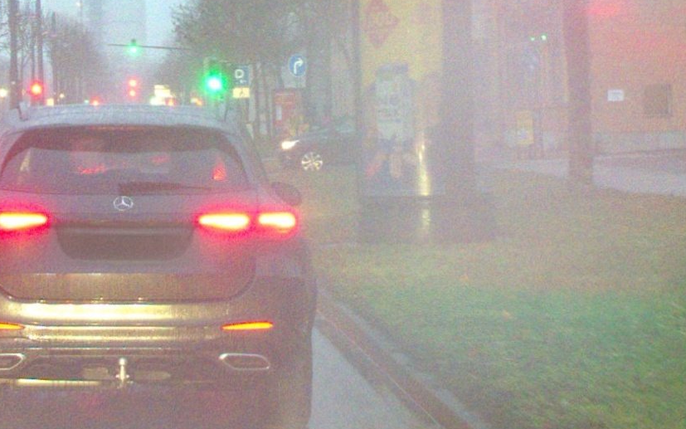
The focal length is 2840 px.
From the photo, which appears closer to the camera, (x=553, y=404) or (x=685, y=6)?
(x=553, y=404)

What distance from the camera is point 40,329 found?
1286 cm

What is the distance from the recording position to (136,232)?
1294 centimetres

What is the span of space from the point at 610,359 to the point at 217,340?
3880 millimetres

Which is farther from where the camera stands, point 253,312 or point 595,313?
point 595,313

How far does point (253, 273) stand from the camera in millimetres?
12985

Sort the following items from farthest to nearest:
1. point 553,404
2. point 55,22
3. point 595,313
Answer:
point 595,313 > point 553,404 > point 55,22

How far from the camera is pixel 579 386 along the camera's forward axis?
14.7 meters

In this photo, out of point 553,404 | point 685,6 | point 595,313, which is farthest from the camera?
point 685,6

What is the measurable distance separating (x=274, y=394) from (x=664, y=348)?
13.5 ft

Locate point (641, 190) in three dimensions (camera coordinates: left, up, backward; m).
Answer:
(-3.97, 0.32, -37.93)

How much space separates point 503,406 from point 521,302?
6623 millimetres

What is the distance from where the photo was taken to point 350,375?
42.4 ft

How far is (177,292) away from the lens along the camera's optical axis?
508 inches

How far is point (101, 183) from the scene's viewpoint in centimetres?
1292

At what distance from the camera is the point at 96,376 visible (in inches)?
506

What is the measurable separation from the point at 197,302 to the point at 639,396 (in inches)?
96.5

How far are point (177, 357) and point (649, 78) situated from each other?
6513cm

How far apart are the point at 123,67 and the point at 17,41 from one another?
491 millimetres

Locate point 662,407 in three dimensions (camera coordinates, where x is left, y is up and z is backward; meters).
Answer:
(-1.51, -0.90, -13.54)

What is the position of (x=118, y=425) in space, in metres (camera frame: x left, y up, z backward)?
(1.02, -0.94, -12.81)

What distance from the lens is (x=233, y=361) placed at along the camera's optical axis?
12.9 meters
